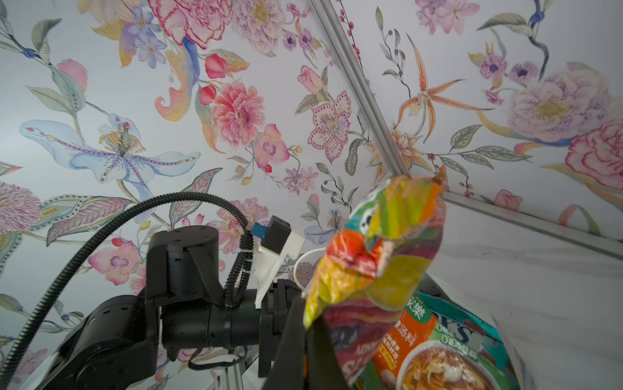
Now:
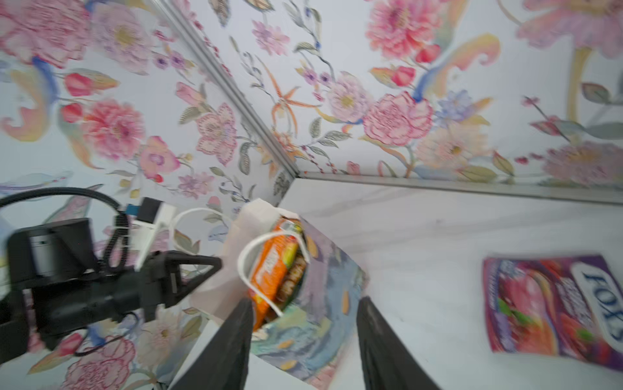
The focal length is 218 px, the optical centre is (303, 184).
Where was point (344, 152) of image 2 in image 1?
[502, 177]
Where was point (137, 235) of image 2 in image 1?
[259, 261]
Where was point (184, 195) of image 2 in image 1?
[287, 189]
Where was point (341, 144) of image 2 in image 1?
[501, 165]
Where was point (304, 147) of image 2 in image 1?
[431, 156]
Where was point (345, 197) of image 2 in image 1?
[487, 238]
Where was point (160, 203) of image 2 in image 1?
[288, 231]
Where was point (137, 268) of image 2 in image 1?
[256, 305]
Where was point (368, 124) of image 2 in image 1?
[580, 150]
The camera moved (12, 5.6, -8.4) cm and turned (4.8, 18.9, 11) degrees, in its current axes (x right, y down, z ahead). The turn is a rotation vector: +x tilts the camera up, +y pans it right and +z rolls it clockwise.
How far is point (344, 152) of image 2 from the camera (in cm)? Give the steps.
In image 1: (502, 177)
Lens distortion: small
Corrected for the turn = (502, 177) rotated by (-4.8, -18.9, -11) degrees = (395, 171)
Disparity in x = 395 - 344 = 51 px
Pixels from centre = 395 - 303 = 92 px
Depth = (focal length * move right - pixels from centre * move ahead) / disparity = (218 * 12 - 92 * (-8.4)) / 51 = (2616 - (-772.8)) / 51 = 3388.8 / 51 = 66.4 cm
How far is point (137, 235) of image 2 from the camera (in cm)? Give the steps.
In image 1: (259, 261)
Lens distortion: small
Corrected for the turn = (259, 261) rotated by (-4.8, -18.9, -11) degrees = (194, 309)
Disparity in y = 309 - 235 = 74 px
Pixels from centre = 309 - 184 = 125 px
Depth = (focal length * move down - pixels from centre * move ahead) / disparity = (218 * 5.6 - 125 * (-8.4)) / 74 = (1220.8 - (-1050)) / 74 = 2270.8 / 74 = 30.7 cm
